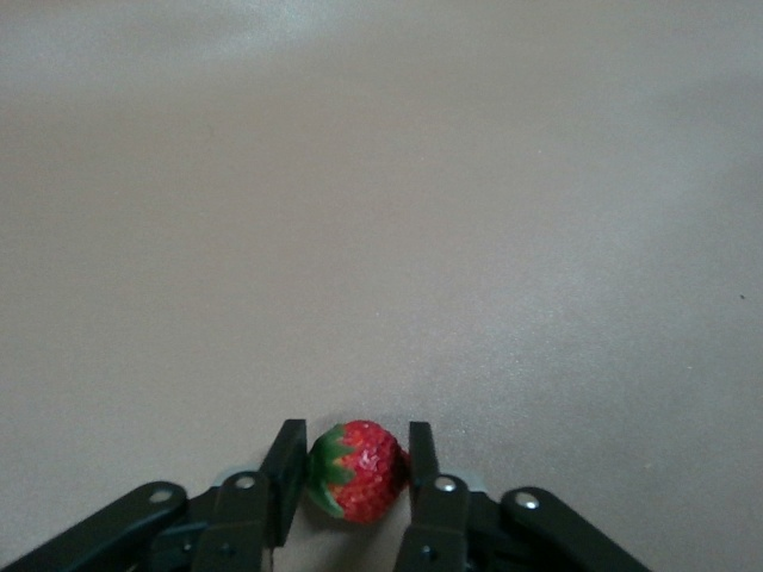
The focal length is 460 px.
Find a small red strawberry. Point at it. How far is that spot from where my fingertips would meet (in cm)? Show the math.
Where the fingertips would meet: pixel (356, 465), depth: about 16.4 cm
Small red strawberry: pixel (359, 464), depth: about 14.4 cm
Ahead = object depth - fingertip depth = 14.4 - 16.4 = -2.0 cm
Right of the fingertips: about 0.2 cm
Down from the fingertips: about -0.8 cm
Straight-line distance = sqrt(ahead^2 + right^2 + down^2) = sqrt((-2.0)^2 + 0.2^2 + (-0.8)^2) = 2.2 cm
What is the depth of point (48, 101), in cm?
22.3
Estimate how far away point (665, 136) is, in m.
0.27
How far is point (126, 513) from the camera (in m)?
0.10
